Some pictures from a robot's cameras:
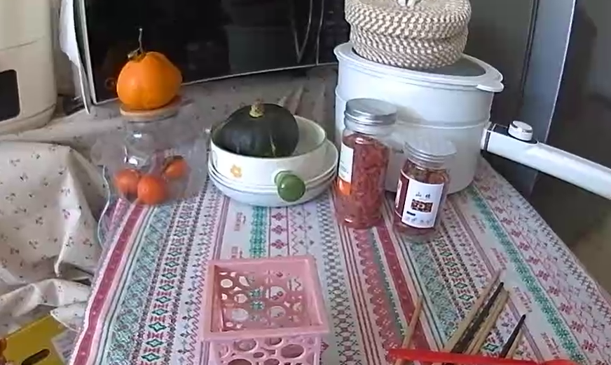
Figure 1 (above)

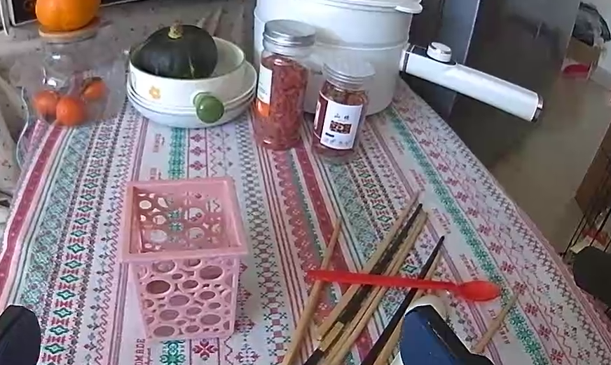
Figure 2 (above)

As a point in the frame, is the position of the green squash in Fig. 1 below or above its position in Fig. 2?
Below.

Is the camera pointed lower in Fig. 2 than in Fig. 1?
Yes.

